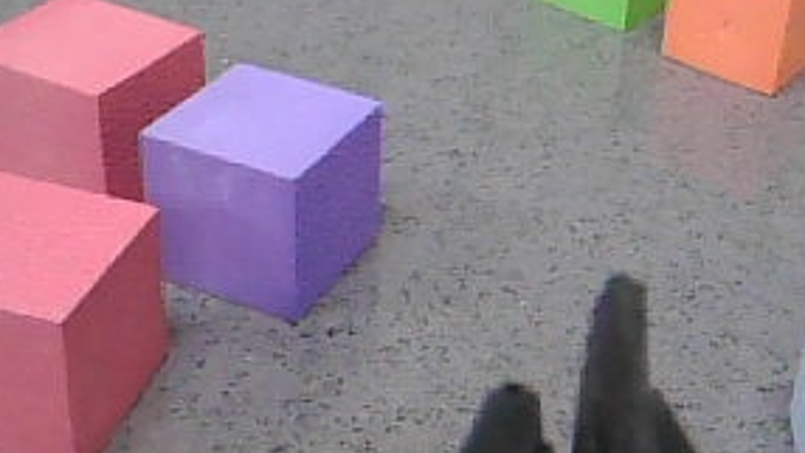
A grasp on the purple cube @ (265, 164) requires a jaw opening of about 8.9 cm.
